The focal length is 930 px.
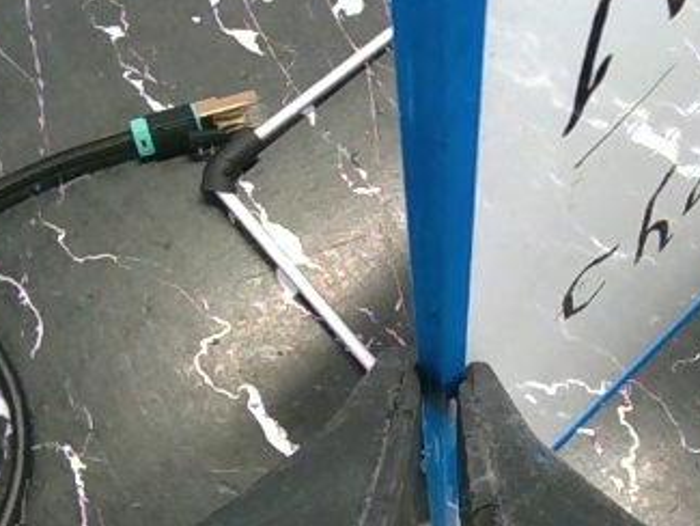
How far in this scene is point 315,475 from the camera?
9.3 cm

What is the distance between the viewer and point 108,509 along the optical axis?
0.302m

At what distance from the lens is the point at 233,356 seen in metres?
0.316

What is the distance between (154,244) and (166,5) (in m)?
0.087

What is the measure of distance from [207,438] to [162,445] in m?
0.014

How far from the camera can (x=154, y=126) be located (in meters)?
0.318

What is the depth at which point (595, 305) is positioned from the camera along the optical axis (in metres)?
0.176

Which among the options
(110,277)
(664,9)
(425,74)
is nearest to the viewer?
(425,74)

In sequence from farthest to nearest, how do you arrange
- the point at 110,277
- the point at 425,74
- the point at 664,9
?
1. the point at 110,277
2. the point at 664,9
3. the point at 425,74

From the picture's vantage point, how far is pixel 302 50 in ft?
1.121

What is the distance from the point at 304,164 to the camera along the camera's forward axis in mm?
333

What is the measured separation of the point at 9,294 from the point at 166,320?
0.164ft

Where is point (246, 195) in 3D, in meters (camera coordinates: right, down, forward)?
(-0.035, -0.024, 0.329)

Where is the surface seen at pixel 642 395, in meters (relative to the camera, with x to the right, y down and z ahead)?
(0.107, 0.048, 0.331)

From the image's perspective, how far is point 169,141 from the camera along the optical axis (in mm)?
322

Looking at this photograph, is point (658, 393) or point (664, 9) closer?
point (664, 9)

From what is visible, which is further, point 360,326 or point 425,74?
point 360,326

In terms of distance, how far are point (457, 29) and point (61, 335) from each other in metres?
0.264

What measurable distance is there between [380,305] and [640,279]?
0.476 feet

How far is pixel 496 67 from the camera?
0.258ft

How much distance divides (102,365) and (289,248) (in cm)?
7.2

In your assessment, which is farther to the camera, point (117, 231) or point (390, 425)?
point (117, 231)

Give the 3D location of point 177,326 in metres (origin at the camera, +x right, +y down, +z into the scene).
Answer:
(-0.056, 0.021, 0.316)
